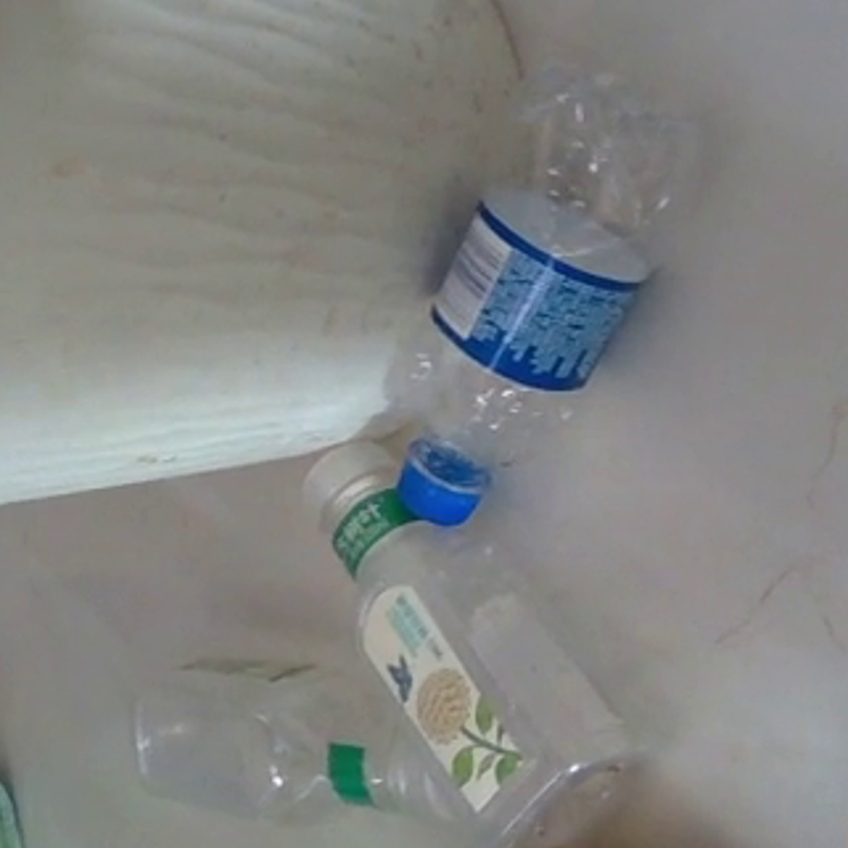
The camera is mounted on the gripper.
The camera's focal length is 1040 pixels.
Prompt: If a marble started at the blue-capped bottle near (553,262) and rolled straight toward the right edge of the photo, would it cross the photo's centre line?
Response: No

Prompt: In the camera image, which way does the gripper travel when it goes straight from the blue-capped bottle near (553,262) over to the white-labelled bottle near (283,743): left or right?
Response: Left

